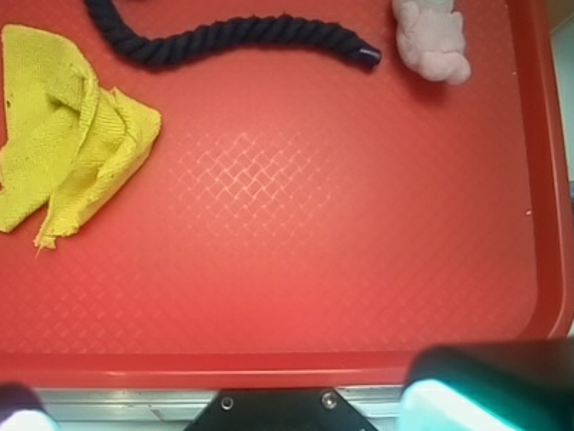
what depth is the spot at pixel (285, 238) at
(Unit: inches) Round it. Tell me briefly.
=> Looking through the camera, the spot at pixel (285, 238) is about 12 inches away.
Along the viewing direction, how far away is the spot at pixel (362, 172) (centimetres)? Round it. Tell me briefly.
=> In camera coordinates, the spot at pixel (362, 172) has a depth of 32 centimetres.
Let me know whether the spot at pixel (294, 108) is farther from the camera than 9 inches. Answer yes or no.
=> yes
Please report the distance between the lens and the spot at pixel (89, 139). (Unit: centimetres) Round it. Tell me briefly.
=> From where the picture was taken, the spot at pixel (89, 139) is about 27 centimetres away.
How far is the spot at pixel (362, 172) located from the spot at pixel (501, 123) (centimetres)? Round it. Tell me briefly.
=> Straight-line distance, the spot at pixel (362, 172) to the spot at pixel (501, 123): 10 centimetres.
